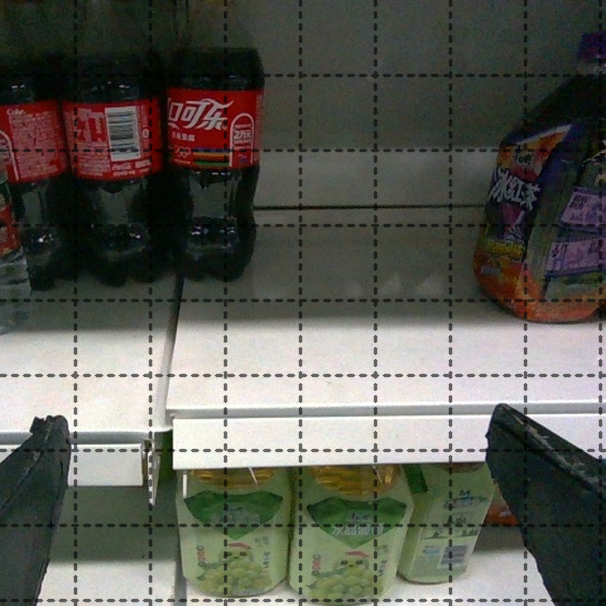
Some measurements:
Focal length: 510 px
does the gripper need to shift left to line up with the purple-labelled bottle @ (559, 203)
no
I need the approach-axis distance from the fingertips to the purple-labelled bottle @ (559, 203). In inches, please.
10.5 in from the fingertips.
